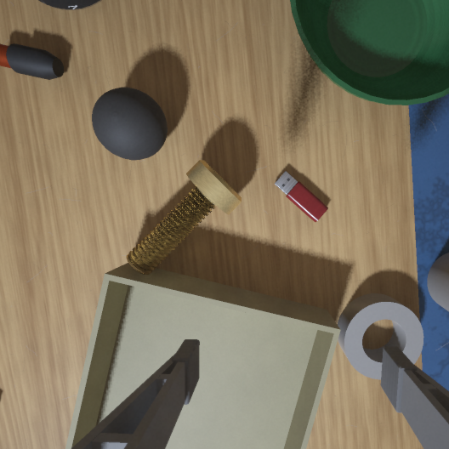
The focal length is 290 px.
| Wrist camera up/down from the tool axis toward the ball at pixel (129, 123) | Up |
| the ball at pixel (129, 123) forward distance from tips along the tool axis | 5.7 cm |
| lateral and vertical gripper move to the tray at pixel (237, 366) | Left: 3.3 cm and down: 5.9 cm |
| move to the bowl at pixel (400, 44) in tool frame | Right: 8.3 cm, up: 17.4 cm and forward: 10.5 cm |
| gripper advance to level with the tray at pixel (237, 366) | 9.9 cm |
| Euclidean distance to the bolt at pixel (184, 217) from fingertips | 11.1 cm |
| in-plane offset from the gripper axis to the plug at pixel (301, 196) | Right: 1.4 cm and up: 6.8 cm |
